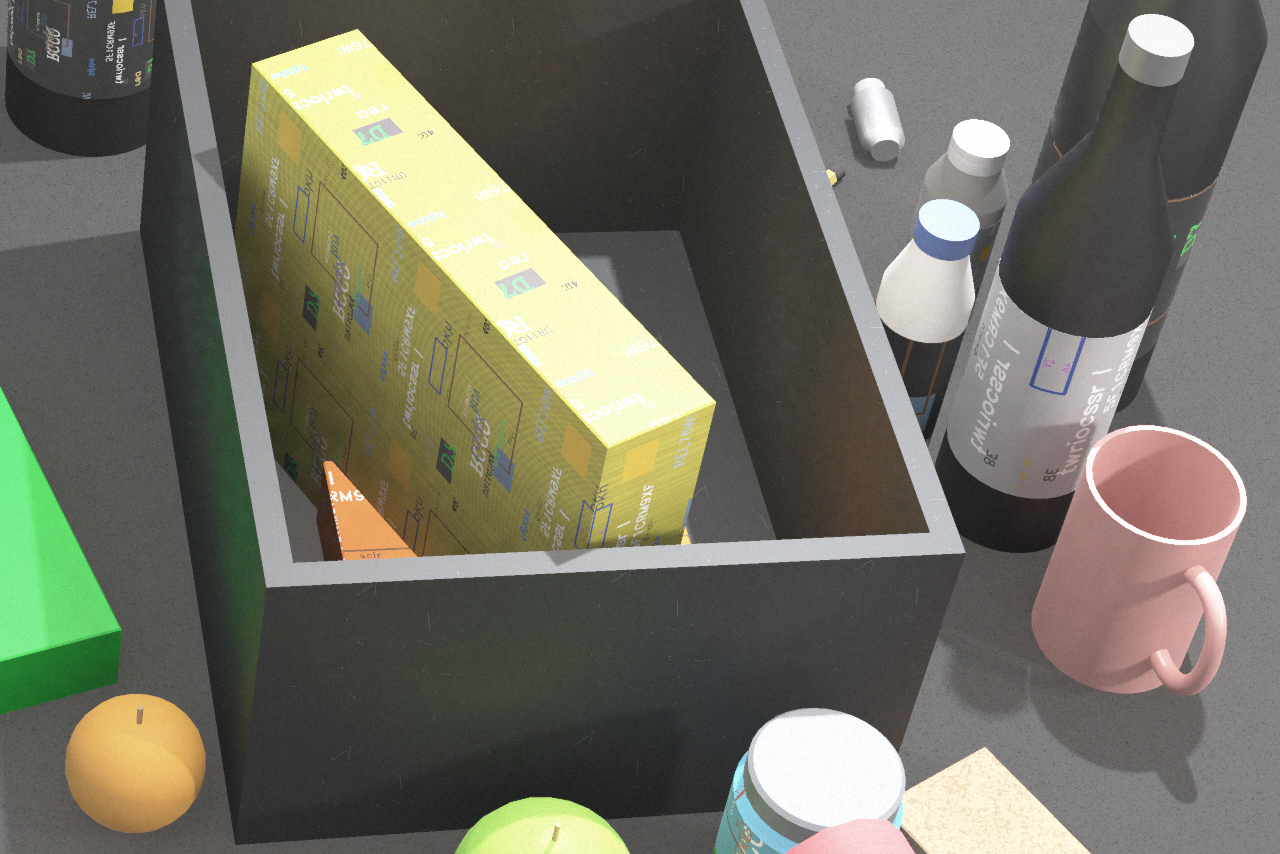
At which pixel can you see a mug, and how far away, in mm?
(1134,580), 1562 mm

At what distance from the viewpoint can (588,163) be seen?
5.742 ft

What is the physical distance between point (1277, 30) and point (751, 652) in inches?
29.39

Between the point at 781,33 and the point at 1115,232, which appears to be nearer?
the point at 1115,232

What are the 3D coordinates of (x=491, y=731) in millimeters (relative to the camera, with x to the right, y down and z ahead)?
(-64, 132, 1448)

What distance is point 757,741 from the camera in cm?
141.6

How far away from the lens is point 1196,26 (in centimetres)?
157.8

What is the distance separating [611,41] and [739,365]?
176mm

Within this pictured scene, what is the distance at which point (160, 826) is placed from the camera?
1447 mm

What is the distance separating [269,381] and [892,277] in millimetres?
307

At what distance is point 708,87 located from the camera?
172.9cm

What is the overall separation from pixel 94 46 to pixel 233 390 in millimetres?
359

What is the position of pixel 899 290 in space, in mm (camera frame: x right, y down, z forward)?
(126, -66, 1629)

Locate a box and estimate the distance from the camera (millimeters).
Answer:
(444, 330), 1450 millimeters

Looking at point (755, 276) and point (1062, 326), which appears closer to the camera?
point (1062, 326)

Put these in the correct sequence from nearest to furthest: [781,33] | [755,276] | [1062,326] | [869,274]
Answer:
[1062,326] < [755,276] < [869,274] < [781,33]

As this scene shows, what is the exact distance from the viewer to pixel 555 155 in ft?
5.71

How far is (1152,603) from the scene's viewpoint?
1.57 meters

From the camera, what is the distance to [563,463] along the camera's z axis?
1407mm
